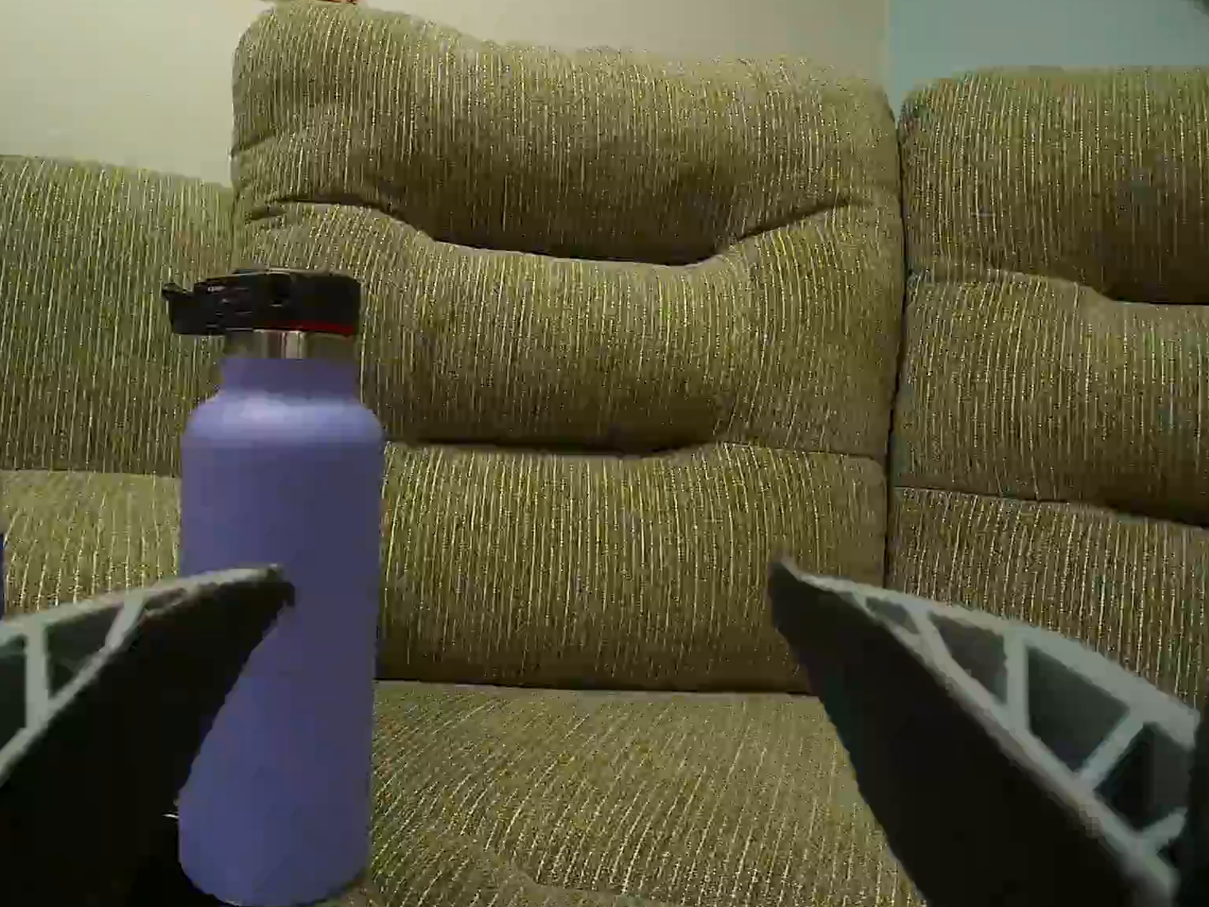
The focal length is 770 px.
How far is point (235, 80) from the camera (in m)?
0.821
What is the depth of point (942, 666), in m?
0.076
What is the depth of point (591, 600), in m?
0.647
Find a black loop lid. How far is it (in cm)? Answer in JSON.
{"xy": [259, 299], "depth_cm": 26.1}
